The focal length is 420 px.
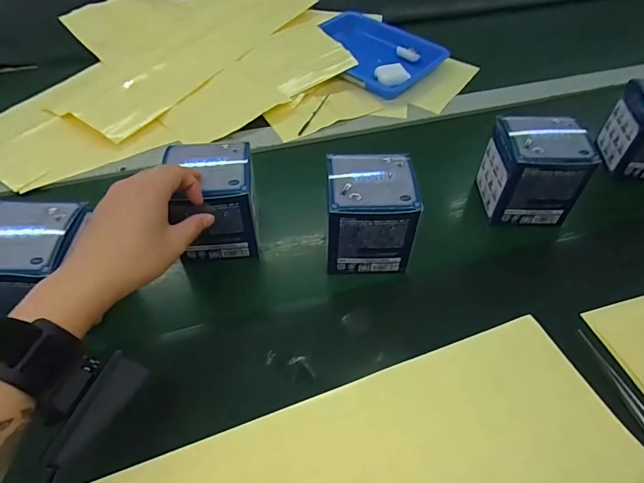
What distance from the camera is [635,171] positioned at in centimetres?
51.7

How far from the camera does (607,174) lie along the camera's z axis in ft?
1.763

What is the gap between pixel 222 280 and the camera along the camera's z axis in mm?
447

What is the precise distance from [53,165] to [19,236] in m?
0.235

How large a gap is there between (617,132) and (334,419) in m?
0.496

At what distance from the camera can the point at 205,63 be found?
0.665m

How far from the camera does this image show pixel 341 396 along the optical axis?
0.345 meters

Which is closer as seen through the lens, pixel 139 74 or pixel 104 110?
pixel 104 110

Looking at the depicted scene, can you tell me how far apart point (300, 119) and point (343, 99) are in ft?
0.255

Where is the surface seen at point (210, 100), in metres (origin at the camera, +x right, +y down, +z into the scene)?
(-0.159, -0.201, 0.596)

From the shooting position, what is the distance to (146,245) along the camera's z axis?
284 millimetres

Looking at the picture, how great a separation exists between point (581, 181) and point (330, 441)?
35.0 cm

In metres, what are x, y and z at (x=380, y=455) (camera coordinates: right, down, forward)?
(0.045, 0.163, 0.316)

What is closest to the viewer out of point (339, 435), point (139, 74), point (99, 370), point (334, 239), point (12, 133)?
point (99, 370)

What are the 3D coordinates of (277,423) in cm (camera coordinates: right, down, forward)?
(-3.5, 14.3, 32.8)

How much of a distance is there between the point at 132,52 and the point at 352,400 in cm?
65.6

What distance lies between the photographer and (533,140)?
0.420 metres

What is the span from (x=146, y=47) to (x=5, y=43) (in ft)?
0.816

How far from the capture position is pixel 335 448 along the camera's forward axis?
0.320 metres

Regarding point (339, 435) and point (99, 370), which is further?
point (339, 435)

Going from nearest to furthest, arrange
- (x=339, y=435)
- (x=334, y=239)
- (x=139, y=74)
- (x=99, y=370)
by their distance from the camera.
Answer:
(x=99, y=370)
(x=339, y=435)
(x=334, y=239)
(x=139, y=74)

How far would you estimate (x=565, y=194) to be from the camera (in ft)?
1.423

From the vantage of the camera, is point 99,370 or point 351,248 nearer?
point 99,370
